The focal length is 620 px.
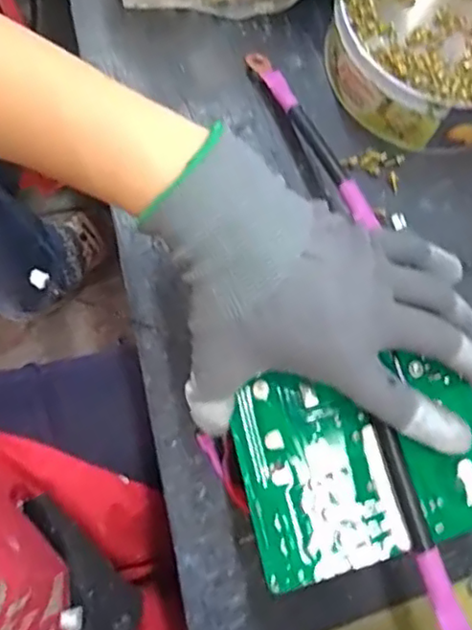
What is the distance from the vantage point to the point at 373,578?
0.364 meters

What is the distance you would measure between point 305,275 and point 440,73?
0.813ft

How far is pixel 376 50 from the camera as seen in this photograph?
421 millimetres

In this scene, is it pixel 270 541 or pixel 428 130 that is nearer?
pixel 270 541

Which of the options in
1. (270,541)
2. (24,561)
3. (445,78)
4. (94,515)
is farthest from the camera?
(94,515)

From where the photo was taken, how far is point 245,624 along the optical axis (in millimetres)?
359

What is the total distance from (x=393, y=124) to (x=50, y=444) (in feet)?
1.176

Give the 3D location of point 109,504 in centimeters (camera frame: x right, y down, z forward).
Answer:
(-9.7, 14.4, 52.1)

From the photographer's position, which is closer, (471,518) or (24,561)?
(471,518)

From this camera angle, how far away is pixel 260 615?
1.180 feet

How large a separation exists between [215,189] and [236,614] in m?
0.235

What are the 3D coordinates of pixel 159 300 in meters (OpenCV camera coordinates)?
(-0.046, -0.011, 0.390)

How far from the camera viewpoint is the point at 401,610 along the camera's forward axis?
1.180 ft

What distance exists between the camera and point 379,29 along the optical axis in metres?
0.430

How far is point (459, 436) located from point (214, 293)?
13.4 cm

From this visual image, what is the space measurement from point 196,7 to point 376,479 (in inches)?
13.54

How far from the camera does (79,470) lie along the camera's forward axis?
504 mm

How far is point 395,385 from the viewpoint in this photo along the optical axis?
290mm

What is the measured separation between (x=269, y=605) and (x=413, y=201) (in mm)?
258

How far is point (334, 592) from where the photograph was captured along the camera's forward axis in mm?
364

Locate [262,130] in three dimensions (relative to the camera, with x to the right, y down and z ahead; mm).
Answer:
(19, -129, 419)

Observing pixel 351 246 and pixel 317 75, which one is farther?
pixel 317 75

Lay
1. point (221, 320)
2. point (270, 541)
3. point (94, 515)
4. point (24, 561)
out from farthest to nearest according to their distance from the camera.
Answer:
point (94, 515), point (24, 561), point (270, 541), point (221, 320)
